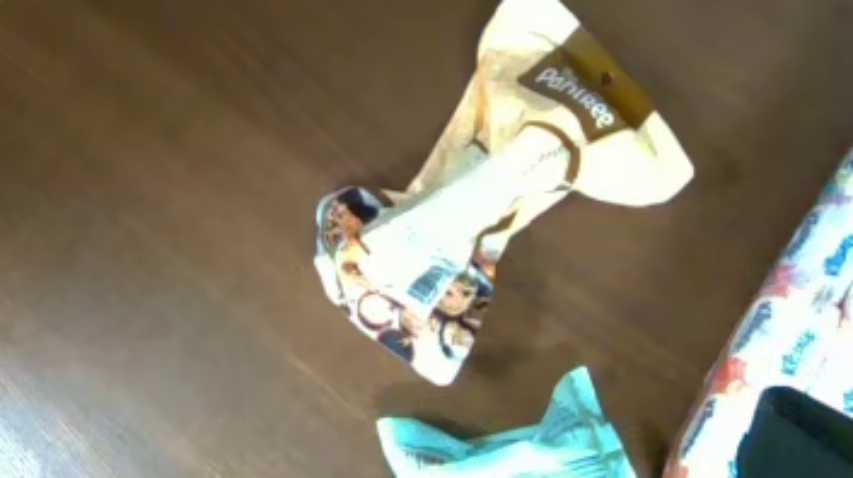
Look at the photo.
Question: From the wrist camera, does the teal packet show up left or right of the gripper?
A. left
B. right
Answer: B

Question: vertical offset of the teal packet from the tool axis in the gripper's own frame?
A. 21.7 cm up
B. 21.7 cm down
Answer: B

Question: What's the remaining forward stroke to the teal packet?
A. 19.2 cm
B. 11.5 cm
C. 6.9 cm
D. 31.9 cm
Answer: A

